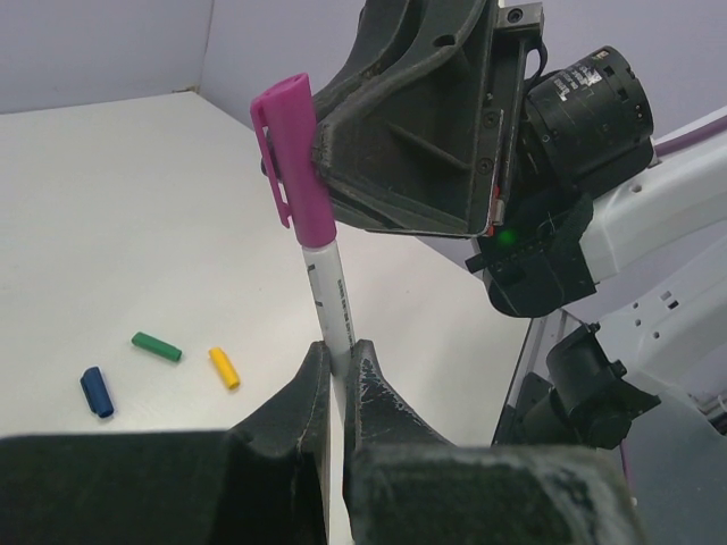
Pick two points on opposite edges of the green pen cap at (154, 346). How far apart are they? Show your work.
Actual size ≈ 4.4 cm
Edge pixels: (132, 336), (179, 357)
Size in pixels = √((179 − 132)² + (357 − 336)²) = 51 px
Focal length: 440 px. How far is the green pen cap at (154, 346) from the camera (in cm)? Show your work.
Distance from the camera = focal length × actual size ÷ size in pixels = 440 × 4.4 ÷ 51 = 38.0 cm
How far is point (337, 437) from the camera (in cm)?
10.6
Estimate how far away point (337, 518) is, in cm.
10.3
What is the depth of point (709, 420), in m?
0.64
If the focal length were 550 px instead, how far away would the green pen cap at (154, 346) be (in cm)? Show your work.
Distance from the camera = focal length × actual size ÷ size in pixels = 550 × 4.4 ÷ 51 = 47.5 cm
